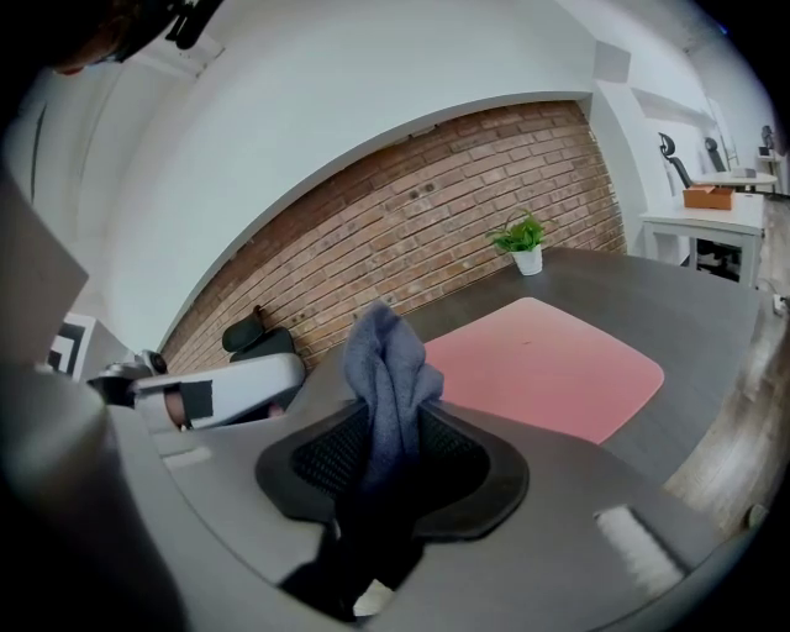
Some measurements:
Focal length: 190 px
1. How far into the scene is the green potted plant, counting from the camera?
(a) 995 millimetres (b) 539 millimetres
b
